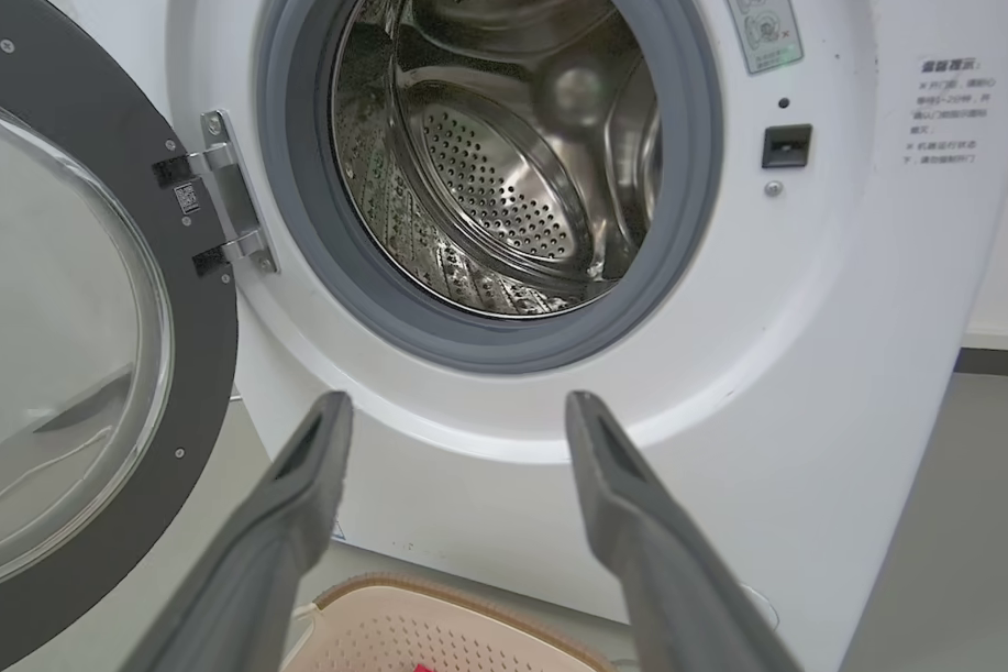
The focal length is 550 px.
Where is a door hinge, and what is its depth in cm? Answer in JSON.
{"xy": [216, 164], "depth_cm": 45.0}
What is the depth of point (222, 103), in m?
0.437
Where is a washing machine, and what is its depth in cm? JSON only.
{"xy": [460, 202], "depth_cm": 78.4}
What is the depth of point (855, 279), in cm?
29.0
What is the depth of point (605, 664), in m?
0.398
